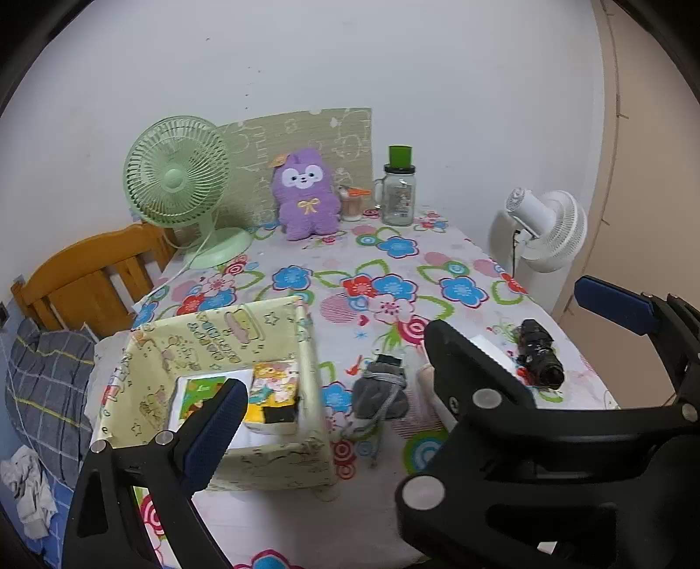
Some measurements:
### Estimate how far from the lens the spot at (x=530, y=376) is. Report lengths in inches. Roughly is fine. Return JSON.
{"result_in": 11}

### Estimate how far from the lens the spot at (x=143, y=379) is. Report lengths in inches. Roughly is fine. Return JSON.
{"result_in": 8}

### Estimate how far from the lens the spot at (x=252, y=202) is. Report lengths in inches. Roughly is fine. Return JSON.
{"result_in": 25}

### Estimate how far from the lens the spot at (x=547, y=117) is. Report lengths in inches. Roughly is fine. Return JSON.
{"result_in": 23}

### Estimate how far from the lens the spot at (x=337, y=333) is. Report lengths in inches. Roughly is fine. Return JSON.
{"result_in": 14}

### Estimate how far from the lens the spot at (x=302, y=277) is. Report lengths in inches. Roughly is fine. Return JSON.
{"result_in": 18}

